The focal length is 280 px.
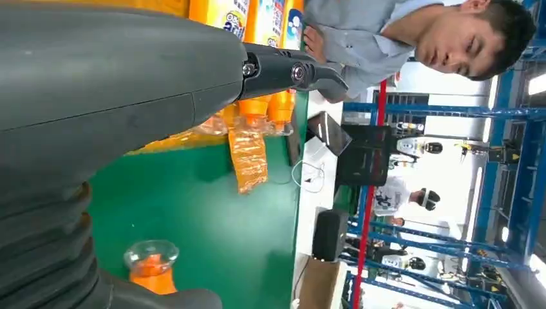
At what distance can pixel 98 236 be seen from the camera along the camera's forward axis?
1.034 feet
